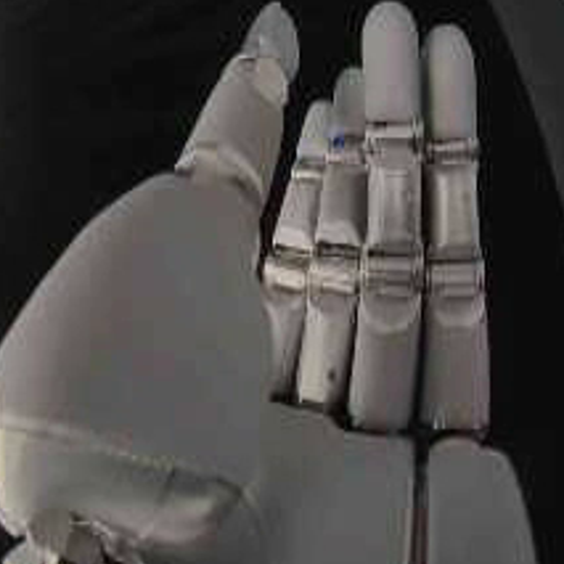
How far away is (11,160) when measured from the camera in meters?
0.829

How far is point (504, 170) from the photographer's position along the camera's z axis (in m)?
0.506

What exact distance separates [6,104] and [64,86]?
0.944 feet

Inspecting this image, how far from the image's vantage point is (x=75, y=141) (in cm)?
77.8

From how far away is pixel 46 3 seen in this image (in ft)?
3.027

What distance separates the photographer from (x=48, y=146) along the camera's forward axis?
79.7cm

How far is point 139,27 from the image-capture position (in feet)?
2.587

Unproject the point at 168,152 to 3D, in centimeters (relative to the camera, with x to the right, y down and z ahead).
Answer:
(-23.5, -21.4, 70.5)

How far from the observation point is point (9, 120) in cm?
86.4

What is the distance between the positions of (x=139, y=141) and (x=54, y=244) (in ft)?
0.947

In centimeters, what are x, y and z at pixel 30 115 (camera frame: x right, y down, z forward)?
(-73.3, -37.0, 84.0)

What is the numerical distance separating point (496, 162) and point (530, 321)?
0.650 ft

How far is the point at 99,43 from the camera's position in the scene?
81.6 cm

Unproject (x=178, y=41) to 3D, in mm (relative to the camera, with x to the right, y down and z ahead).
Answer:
(-237, -453, 748)

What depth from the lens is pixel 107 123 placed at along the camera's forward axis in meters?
0.761

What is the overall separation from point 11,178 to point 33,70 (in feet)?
1.026

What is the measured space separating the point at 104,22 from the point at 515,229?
41.53 inches
